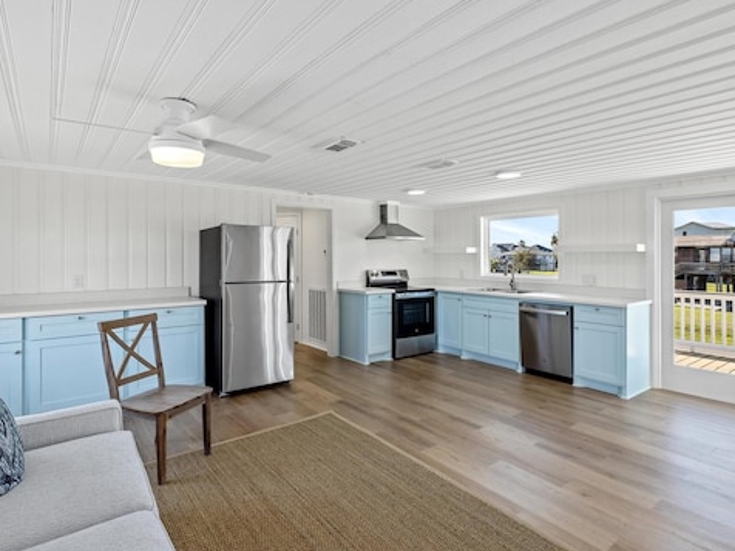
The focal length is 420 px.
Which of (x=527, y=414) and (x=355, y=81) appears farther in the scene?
(x=527, y=414)

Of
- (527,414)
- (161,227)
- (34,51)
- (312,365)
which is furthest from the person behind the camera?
(312,365)

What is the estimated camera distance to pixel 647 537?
2.12m

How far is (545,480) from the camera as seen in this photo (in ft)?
8.69

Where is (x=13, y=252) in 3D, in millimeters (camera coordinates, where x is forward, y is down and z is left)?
(3870, -217, 3216)

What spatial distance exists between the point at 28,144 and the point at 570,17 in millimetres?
3759

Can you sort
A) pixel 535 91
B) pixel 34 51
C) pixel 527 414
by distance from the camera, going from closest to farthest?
pixel 34 51, pixel 535 91, pixel 527 414

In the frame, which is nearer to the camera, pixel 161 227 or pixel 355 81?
pixel 355 81

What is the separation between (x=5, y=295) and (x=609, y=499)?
494 centimetres

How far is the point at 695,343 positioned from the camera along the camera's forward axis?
4.33m

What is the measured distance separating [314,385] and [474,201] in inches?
136

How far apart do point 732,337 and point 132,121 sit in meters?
5.43

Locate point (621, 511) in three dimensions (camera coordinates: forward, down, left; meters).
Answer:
(2.33, 1.27, -1.37)

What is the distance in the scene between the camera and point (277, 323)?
15.2 ft

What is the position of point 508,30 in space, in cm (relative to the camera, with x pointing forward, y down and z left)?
(155, -92, -53)

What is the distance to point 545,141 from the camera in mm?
2969

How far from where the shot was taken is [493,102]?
2.26m

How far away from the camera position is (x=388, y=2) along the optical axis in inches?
54.4

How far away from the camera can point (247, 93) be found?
216 centimetres

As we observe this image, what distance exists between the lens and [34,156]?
3630 mm

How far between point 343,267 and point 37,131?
3769mm

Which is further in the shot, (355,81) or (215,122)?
(215,122)

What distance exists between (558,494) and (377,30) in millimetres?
2605
